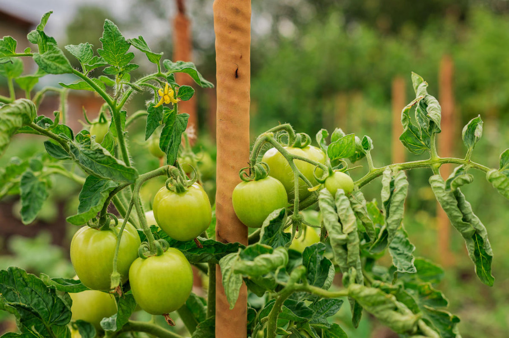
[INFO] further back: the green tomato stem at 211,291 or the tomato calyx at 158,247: The green tomato stem
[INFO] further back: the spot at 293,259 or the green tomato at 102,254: The spot at 293,259
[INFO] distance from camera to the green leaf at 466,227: 49.4 cm
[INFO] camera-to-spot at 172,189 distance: 52.8 cm
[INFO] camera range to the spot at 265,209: 51.8 cm
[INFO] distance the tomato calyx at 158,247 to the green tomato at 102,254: 5.1 cm
